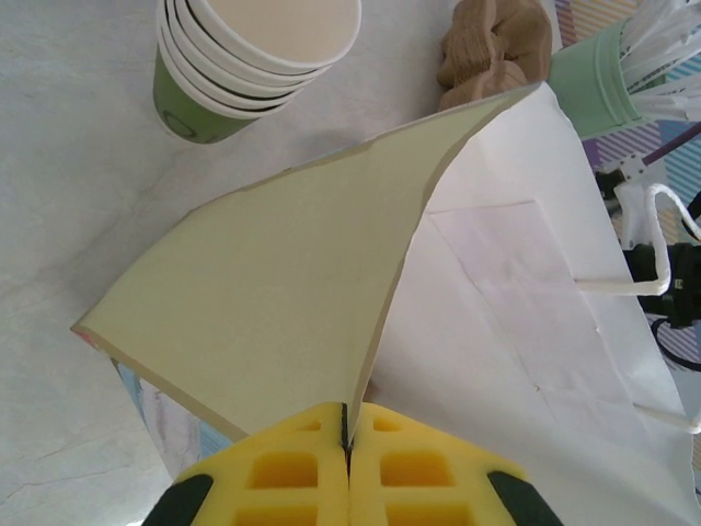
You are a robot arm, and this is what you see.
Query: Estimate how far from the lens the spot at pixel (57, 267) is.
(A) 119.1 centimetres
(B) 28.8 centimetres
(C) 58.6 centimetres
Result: B
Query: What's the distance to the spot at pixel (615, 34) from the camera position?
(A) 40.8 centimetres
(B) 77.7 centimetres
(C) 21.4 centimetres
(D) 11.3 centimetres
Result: A
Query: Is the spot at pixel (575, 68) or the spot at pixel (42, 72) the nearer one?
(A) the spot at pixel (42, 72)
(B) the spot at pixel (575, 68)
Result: A
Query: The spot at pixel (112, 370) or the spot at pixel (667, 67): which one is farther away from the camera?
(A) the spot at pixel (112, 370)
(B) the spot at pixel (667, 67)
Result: B
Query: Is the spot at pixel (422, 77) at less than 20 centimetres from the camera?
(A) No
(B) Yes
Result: A
